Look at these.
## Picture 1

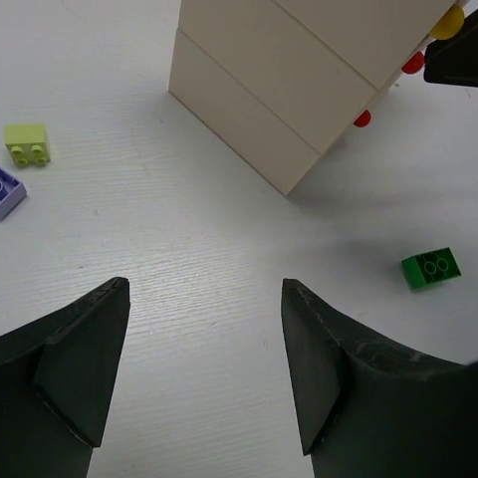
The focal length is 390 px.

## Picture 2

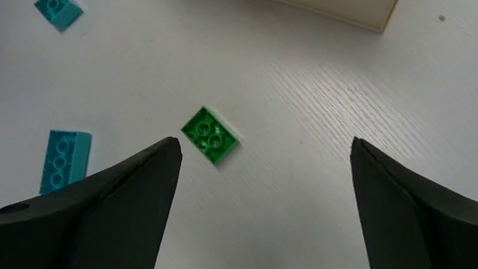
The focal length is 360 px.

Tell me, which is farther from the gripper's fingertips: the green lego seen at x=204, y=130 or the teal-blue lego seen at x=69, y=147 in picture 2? The teal-blue lego.
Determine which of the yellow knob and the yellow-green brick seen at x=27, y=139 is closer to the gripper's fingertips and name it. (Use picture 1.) The yellow knob.
